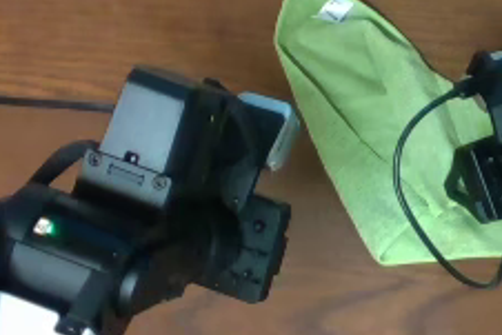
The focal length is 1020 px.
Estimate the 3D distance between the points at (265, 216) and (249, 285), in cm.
4.5
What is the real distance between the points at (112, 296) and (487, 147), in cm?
38.7
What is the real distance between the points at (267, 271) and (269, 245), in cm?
1.7
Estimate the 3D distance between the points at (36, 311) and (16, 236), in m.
0.04
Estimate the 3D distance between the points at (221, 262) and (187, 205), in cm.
5.0
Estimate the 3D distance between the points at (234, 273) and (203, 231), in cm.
5.9
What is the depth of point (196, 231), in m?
0.59
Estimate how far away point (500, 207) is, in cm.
79.7
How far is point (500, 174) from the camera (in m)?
0.80
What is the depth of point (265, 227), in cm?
64.5
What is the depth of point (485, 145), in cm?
79.9
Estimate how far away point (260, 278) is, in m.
0.65
